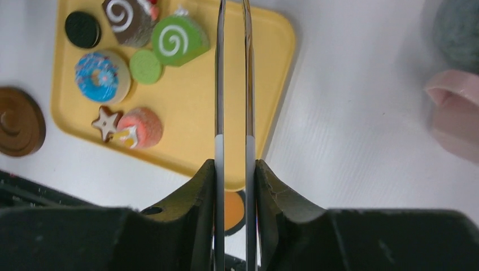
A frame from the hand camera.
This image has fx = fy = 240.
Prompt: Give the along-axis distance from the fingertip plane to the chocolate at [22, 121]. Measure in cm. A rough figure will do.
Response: 17 centimeters.

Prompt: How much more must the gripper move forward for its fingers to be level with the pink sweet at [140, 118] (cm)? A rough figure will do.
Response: 13 centimeters.

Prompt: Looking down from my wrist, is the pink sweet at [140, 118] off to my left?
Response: Yes.

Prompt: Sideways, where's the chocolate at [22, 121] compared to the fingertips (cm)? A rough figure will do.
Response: Left 33 centimeters.

